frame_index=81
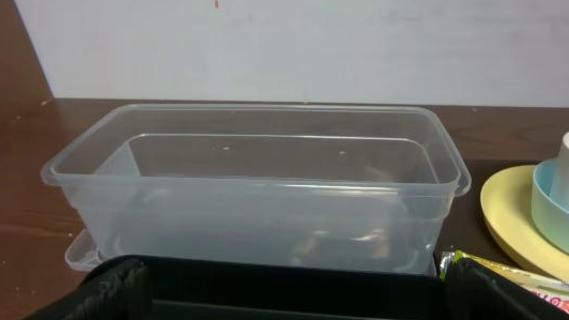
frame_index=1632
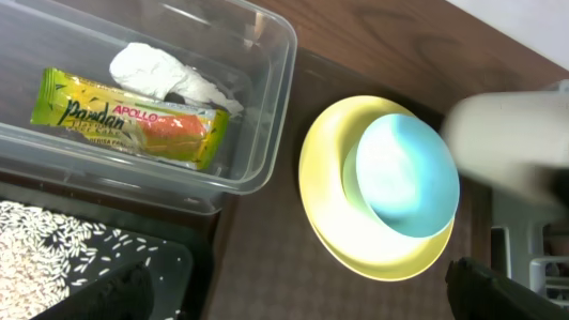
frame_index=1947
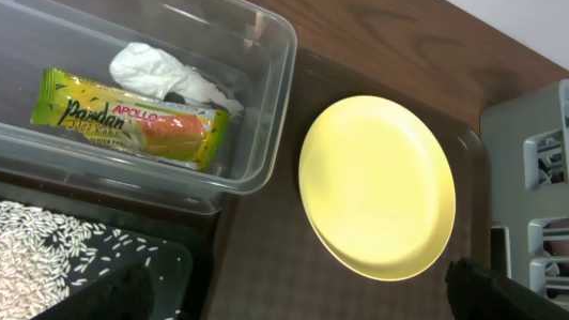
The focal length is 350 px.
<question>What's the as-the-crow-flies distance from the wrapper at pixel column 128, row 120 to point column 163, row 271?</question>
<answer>About 0.119m</answer>
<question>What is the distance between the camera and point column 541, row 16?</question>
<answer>About 0.492m</answer>
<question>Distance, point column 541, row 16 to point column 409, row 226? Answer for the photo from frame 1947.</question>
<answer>About 0.401m</answer>
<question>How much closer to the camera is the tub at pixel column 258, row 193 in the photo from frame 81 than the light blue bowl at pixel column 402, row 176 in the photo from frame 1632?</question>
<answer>0.125m</answer>
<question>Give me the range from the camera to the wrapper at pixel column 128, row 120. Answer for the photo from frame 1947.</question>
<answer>About 0.274m</answer>
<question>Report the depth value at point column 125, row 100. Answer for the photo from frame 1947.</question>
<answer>About 0.273m</answer>
